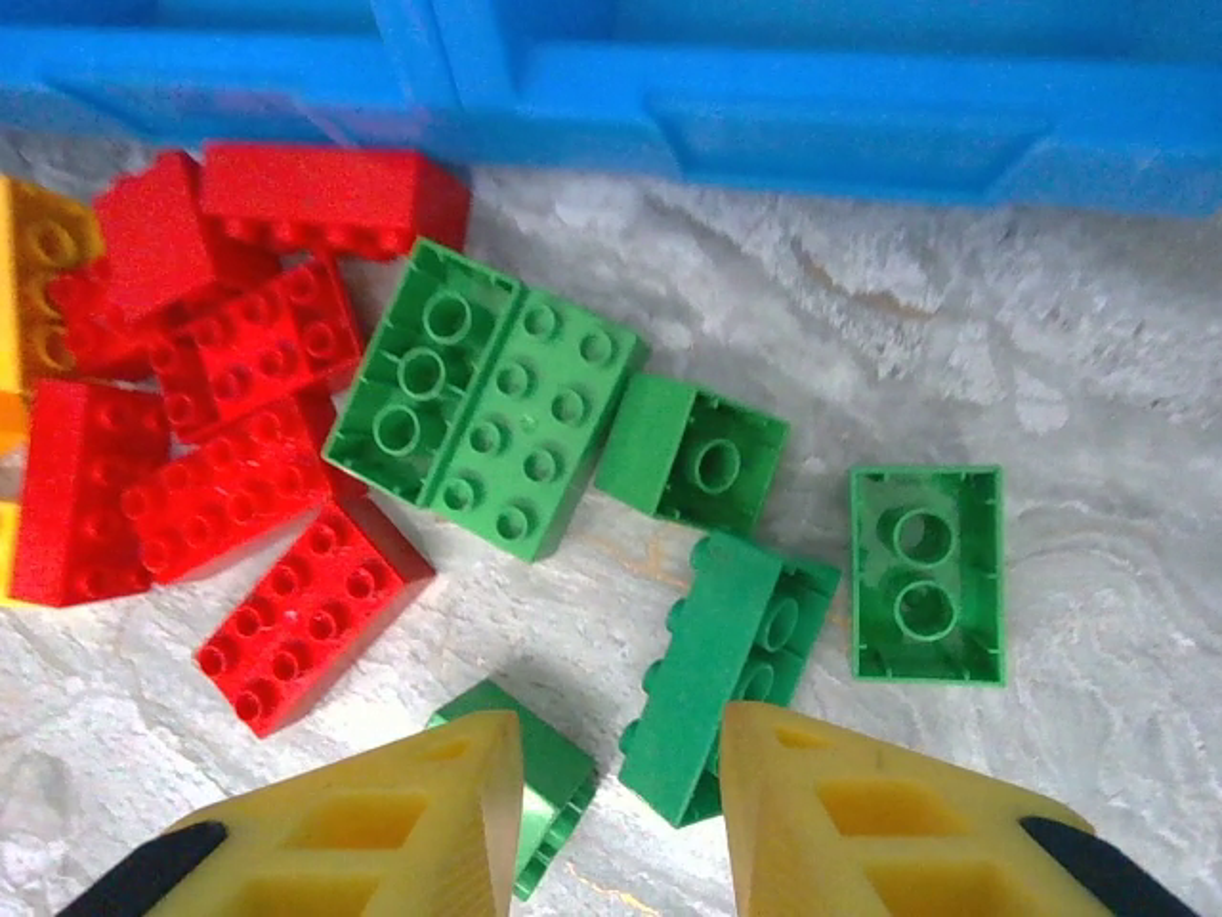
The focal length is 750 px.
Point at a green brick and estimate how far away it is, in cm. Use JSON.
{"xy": [690, 457], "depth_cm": 17.6}
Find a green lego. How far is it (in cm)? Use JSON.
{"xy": [927, 524], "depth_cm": 17.7}
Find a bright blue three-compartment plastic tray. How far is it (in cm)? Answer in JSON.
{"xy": [1083, 104], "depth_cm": 12.9}
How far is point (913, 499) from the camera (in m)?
0.180
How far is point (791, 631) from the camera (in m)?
0.173
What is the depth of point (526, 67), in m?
0.151
